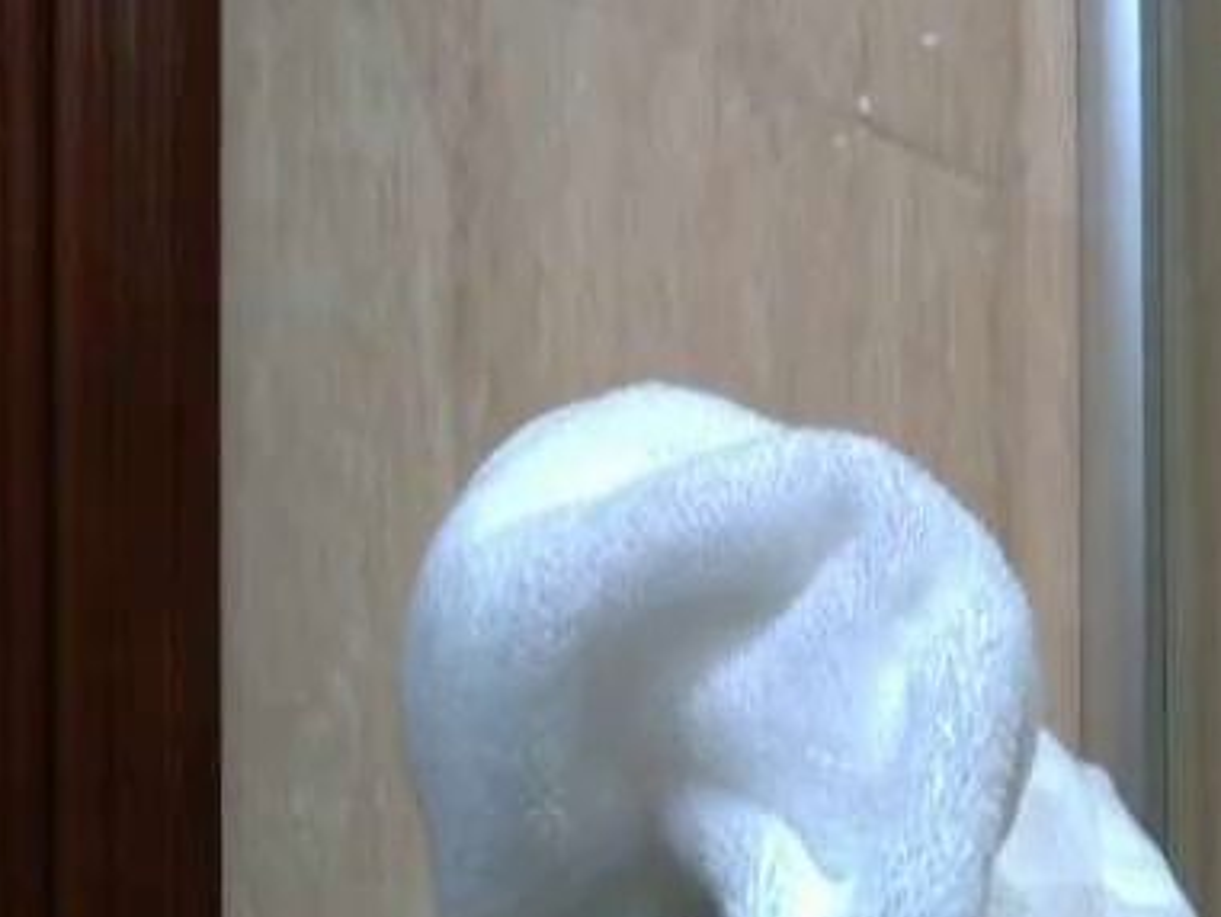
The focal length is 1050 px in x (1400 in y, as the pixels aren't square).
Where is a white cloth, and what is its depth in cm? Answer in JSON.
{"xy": [719, 652], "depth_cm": 16.8}
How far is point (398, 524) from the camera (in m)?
0.370
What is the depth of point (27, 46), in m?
0.290
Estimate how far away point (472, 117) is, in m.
0.389
